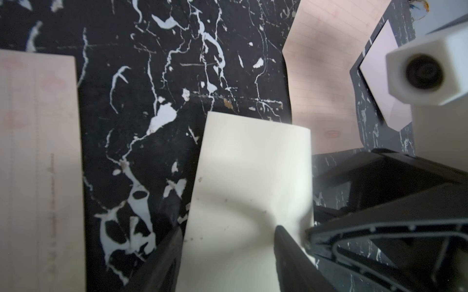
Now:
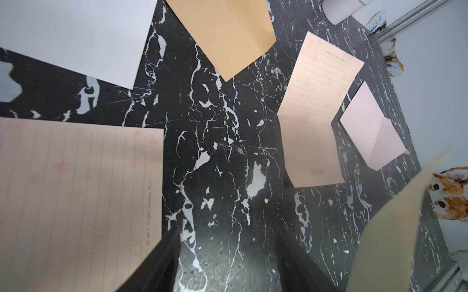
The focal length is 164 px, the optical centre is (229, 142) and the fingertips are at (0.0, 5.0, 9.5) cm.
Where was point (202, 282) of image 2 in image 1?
out of view
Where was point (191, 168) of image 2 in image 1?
[143, 132]
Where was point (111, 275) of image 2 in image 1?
out of view
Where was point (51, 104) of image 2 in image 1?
out of view
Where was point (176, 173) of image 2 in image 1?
[111, 140]
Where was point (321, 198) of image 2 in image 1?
[336, 168]
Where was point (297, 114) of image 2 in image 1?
[309, 53]
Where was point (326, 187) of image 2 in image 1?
[343, 153]
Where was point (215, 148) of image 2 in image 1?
[185, 99]
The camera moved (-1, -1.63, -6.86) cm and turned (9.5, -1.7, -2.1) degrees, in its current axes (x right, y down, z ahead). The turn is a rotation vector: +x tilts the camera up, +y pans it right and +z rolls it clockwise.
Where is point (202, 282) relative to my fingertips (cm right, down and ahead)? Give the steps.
In image 1: out of view, so can't triangulate
Estimated depth ≈ 14.7 cm
Right of the camera ≈ -2.4 cm
Down from the camera ≈ 11.8 cm
From the fingertips = (right, down, depth) − fingertips = (-2.4, 11.8, 14.7) − (0.0, 5.0, 9.5) = (-2.4, 6.8, 5.2) cm
Between the fingers? no
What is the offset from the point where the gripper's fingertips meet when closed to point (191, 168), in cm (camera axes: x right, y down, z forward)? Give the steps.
In image 1: (143, 132)
Lens distortion: small
With the camera's turn undone = (143, 132) rotated by (-9.5, 1.7, 2.1) degrees = (149, 156)
Disparity in x = 149 − 191 = -42 px
Pixels from centre = 149 − 229 = -80 px
Depth = (focal length × move right − pixels from centre × move ahead) ÷ disparity = (164 × (-1) − (-80) × (-6.86)) ÷ (-42) = (-164 − 548.8) ÷ (-42) = -712.8 ÷ (-42) = 17.0 cm
Right of the camera = (x − centre x) × depth ÷ focal length = (191 − 229) × 17.0 ÷ 164 = -3.9 cm
Down from the camera = (y − centre y) × depth ÷ focal length = (168 − 142) × 17.0 ÷ 164 = 2.7 cm
From the fingertips = (right, down, depth) − fingertips = (-3.9, 2.7, 17.0) − (0.0, 5.0, 9.5) = (-3.9, -2.3, 7.5) cm
Between the fingers? no
